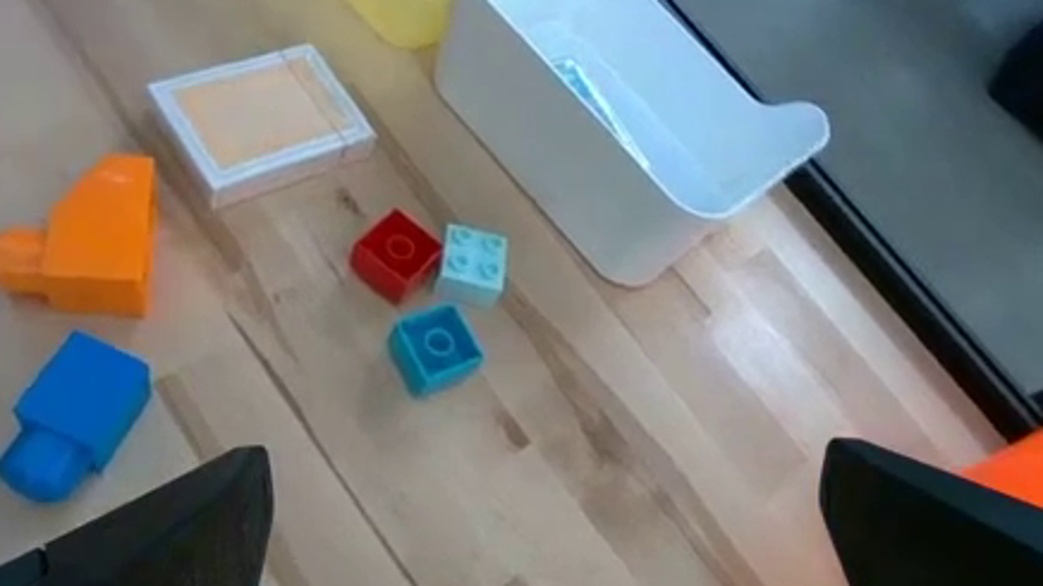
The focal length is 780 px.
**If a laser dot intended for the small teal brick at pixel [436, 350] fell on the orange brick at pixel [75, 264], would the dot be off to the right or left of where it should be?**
left

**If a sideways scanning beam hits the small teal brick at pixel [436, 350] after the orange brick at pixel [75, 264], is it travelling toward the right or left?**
right

